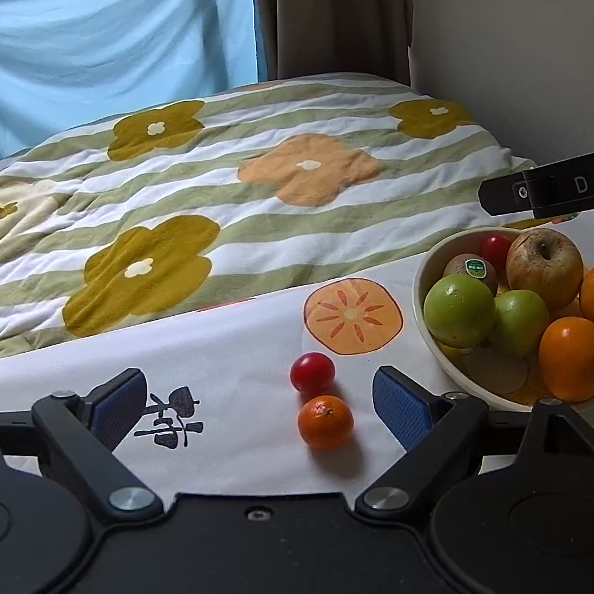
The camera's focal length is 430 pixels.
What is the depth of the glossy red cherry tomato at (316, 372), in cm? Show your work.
True size ~ 3.3 cm
Endpoints: (291, 381), (334, 366)
Apparent size = sqrt((334 - 291)**2 + (381 - 366)**2) = 46 px
Depth = focal length * true size / apparent size = 430 * 3.3 / 46 = 30.8 cm
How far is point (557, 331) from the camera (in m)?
0.243
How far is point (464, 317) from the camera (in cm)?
27.2
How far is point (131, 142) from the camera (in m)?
1.066
